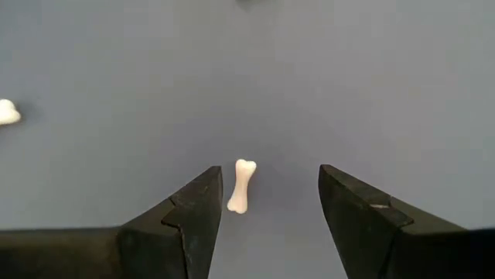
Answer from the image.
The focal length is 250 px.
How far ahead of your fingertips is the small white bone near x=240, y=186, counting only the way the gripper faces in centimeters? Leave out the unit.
0.8
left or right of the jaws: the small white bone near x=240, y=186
left
